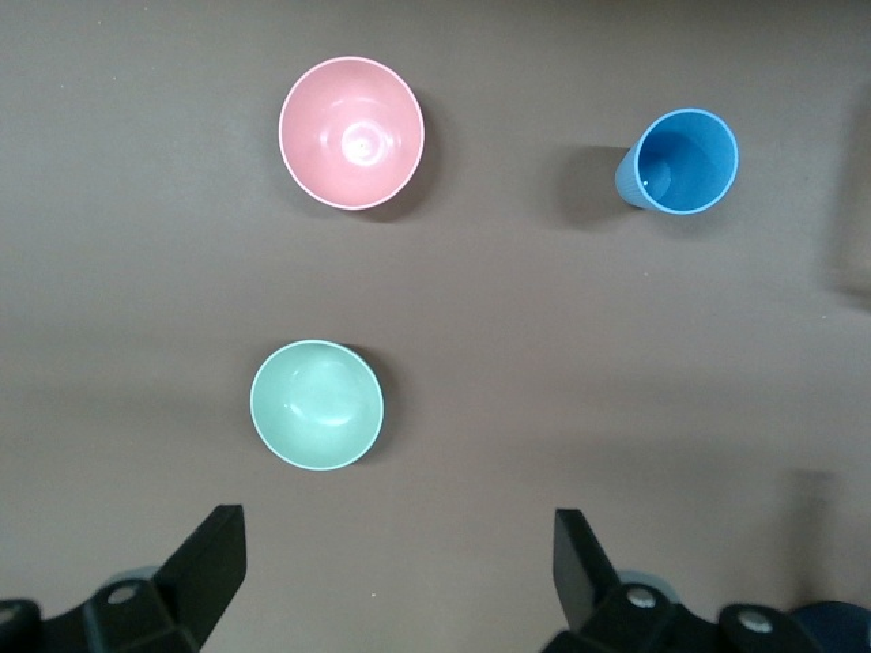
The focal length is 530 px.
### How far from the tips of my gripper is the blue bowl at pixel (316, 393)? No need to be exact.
43 cm

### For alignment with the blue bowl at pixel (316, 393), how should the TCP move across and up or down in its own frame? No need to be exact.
12 cm to the left, 6 cm down

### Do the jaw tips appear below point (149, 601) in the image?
no

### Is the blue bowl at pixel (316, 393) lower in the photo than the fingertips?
no

